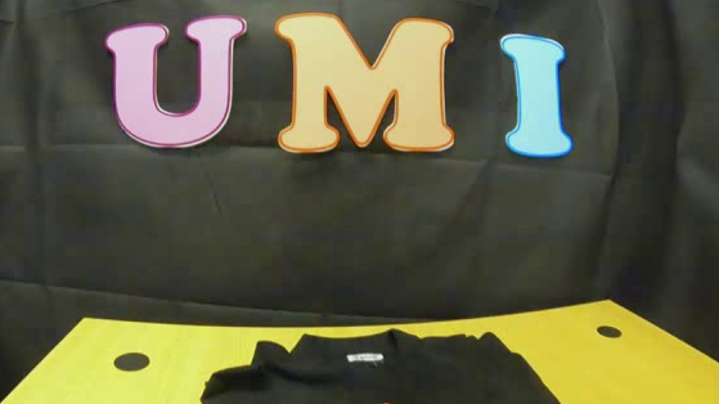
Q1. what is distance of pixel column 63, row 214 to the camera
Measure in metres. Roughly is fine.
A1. 0.69 metres

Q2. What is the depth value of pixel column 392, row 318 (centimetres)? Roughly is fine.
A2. 77 centimetres

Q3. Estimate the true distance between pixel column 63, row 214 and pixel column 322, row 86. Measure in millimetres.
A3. 613 millimetres

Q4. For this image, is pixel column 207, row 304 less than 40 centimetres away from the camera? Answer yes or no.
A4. no

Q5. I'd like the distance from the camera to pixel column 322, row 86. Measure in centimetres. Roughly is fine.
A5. 75 centimetres

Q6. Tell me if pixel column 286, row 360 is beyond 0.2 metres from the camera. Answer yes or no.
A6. yes

